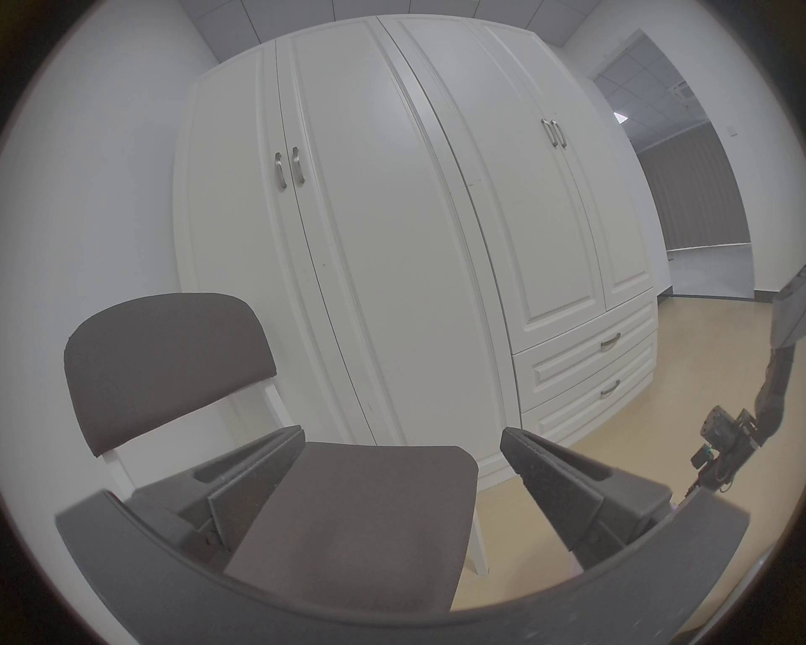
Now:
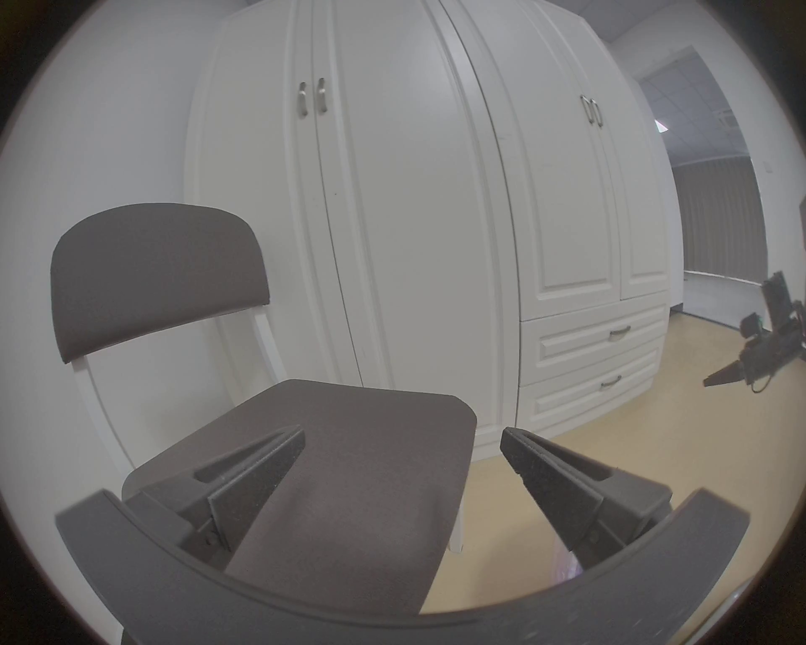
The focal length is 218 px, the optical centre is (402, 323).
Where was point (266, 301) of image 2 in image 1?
[273, 373]
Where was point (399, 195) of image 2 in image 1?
[382, 259]
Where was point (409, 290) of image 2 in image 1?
[404, 346]
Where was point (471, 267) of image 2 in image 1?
[458, 315]
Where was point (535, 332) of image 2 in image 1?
[528, 362]
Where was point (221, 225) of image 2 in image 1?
[221, 310]
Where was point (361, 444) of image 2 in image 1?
[381, 502]
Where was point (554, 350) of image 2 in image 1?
[548, 374]
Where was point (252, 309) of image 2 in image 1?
[261, 383]
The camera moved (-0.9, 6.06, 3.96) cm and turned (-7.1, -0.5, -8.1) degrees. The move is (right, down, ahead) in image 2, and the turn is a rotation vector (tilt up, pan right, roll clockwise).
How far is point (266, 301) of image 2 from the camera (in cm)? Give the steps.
Same point in image 1: (273, 373)
Lens distortion: too large to triangulate
Estimated depth ~ 39.2 cm
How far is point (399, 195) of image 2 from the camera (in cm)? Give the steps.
Same point in image 1: (382, 259)
Lens distortion: too large to triangulate
Estimated depth ~ 41.0 cm
